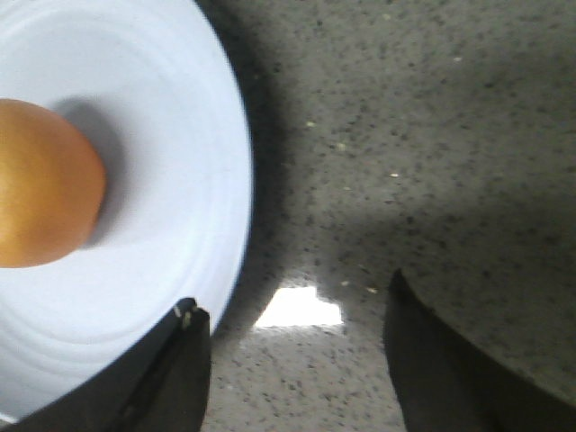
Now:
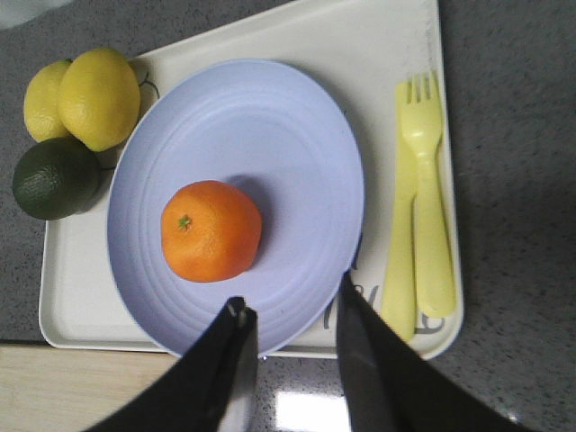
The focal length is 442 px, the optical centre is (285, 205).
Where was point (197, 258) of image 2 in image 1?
out of view
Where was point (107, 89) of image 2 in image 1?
out of view
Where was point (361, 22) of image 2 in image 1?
out of view
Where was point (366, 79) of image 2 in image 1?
out of view
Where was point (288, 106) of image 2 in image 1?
out of view
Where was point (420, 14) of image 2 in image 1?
out of view
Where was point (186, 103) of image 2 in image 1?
out of view
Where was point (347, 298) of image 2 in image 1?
on the gripper
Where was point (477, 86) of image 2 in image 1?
out of view
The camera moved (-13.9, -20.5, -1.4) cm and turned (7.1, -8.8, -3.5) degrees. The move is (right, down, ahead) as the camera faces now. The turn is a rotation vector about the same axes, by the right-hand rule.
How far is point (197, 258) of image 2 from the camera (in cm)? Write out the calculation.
In image 1: out of view, so can't triangulate
Estimated depth ≈ 28.7 cm
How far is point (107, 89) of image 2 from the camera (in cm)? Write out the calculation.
In image 1: out of view, so can't triangulate
Estimated depth ≈ 36.6 cm
